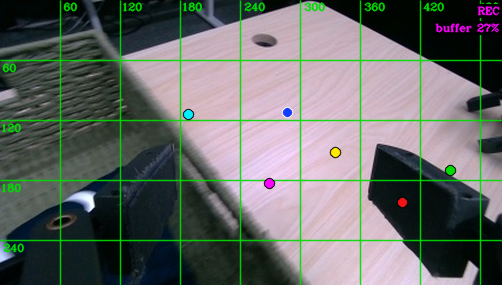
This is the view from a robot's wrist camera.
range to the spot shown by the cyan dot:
35.3 centimeters
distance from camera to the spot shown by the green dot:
34.1 centimeters
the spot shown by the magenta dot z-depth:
29.7 centimeters
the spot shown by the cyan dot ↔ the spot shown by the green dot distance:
36.1 centimeters
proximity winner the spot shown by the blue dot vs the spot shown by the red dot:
the spot shown by the red dot
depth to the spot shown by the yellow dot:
33.7 centimeters
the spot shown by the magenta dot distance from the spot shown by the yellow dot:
10.4 centimeters
